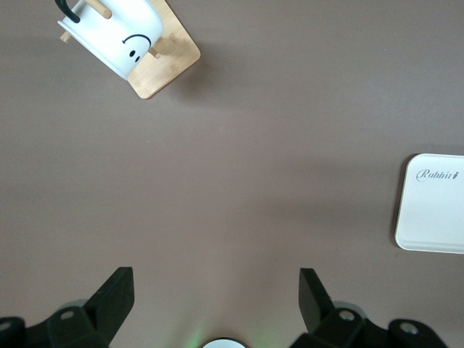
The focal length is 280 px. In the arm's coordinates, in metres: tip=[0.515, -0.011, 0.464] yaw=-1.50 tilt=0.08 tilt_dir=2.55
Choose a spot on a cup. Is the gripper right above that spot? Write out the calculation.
Cup: at (118, 30)
Spot straight below the gripper: (240, 172)
Offset right in the image ≈ -0.126 m
Offset up in the image ≈ 0.205 m
Image right, in the arm's axes = (cos(yaw), sin(yaw)) = (cos(-1.50), sin(-1.50)) = (0.071, -0.997)
Image up, in the arm's axes = (-sin(yaw), cos(yaw)) = (0.997, 0.071)
Move = offset right × image right + offset up × image up = -0.126 × (0.071, -0.997) + 0.205 × (0.997, 0.071) = (0.195, 0.140) m
New position = tip + move = (0.515, -0.011) + (0.195, 0.140) = (0.710, 0.129) m
Length of the move = √(0.195² + 0.140²) = 0.240 m
Lined up (within 0.02 m)? 0.240 ≥ 0.02, so no
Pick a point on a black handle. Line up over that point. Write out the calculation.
Black handle: at (67, 12)
Spot straight below the gripper: (240, 172)
Offset right in the image ≈ -0.170 m
Offset up in the image ≈ 0.218 m
Image right, in the arm's axes = (cos(yaw), sin(yaw)) = (cos(-1.50), sin(-1.50)) = (0.071, -0.997)
Image up, in the arm's axes = (-sin(yaw), cos(yaw)) = (0.997, 0.071)
Move = offset right × image right + offset up × image up = -0.170 × (0.071, -0.997) + 0.218 × (0.997, 0.071) = (0.205, 0.185) m
New position = tip + move = (0.515, -0.011) + (0.205, 0.185) = (0.720, 0.174) m
Length of the move = √(0.205² + 0.185²) = 0.276 m
Lined up to begin with (within 0.02 m)? 0.276 ≥ 0.02, so no
